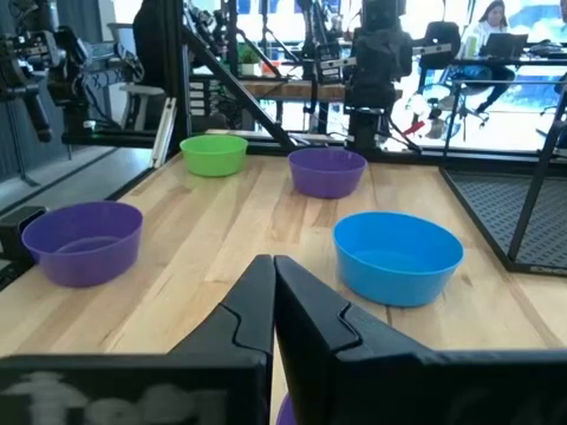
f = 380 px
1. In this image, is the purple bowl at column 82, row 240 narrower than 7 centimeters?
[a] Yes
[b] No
b
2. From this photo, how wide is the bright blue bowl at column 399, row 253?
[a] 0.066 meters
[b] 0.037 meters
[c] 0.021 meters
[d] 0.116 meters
d
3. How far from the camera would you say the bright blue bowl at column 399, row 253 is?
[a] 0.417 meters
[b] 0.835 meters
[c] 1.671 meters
a
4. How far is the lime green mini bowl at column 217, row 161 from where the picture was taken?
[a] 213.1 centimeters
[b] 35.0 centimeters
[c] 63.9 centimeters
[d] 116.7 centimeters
c
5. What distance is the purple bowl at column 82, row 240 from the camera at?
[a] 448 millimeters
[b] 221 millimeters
a
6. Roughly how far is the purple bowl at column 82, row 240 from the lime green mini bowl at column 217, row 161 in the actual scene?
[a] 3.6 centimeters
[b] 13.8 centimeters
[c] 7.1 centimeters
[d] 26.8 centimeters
d
